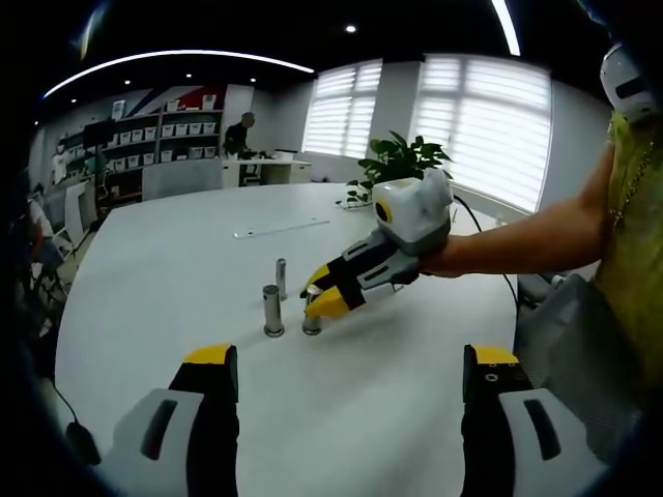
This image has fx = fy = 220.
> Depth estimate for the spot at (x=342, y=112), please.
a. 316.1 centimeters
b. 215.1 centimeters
a. 316.1 centimeters
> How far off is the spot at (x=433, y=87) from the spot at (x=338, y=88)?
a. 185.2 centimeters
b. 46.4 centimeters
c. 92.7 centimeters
a. 185.2 centimeters
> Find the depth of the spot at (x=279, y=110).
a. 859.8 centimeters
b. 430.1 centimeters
b. 430.1 centimeters
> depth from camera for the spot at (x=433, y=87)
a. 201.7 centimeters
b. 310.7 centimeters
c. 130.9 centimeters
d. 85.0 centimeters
a. 201.7 centimeters
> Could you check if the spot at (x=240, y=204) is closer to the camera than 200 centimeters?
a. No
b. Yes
b. Yes
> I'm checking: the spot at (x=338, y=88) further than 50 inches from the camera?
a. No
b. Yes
b. Yes
